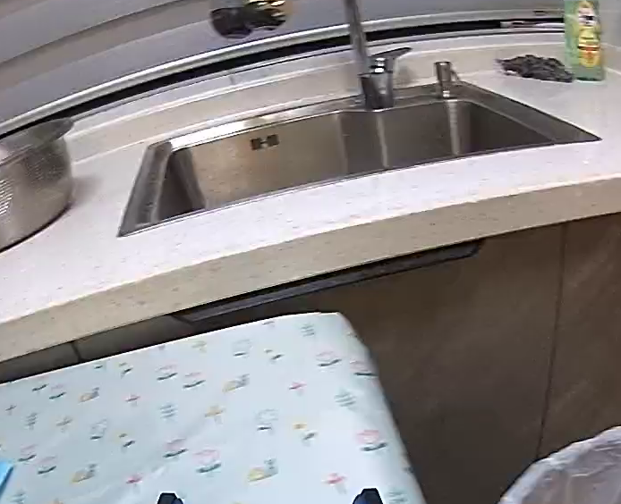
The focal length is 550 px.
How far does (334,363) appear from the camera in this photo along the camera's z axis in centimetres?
42.1

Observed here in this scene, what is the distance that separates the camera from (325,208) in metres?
0.52

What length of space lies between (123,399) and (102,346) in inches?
3.64

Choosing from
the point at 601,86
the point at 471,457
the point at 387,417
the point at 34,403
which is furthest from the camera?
the point at 601,86

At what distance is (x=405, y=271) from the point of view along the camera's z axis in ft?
1.73

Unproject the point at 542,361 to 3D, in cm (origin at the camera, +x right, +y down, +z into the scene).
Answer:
(28.0, 12.0, 61.6)

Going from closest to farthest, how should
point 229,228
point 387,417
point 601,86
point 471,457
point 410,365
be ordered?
point 387,417, point 229,228, point 410,365, point 471,457, point 601,86

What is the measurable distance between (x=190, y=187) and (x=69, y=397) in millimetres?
539

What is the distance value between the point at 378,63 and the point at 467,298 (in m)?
0.50

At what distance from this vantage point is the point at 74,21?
2.960 feet

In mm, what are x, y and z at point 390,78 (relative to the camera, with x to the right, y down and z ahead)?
(137, -301, 912)

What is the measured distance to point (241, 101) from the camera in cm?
97.7

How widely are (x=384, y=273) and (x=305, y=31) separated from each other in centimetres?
66.7

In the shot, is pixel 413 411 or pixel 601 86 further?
pixel 601 86

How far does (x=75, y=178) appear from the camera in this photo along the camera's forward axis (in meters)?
0.86

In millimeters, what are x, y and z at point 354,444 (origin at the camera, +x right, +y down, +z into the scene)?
(29, 122, 339)

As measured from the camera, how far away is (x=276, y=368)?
42.8 cm

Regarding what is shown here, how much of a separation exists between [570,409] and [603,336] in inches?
4.61

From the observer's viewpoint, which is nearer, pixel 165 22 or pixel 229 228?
pixel 229 228

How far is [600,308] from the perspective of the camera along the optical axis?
1.965ft

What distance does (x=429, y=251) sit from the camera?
0.51m

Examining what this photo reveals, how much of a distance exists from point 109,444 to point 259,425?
0.391 feet
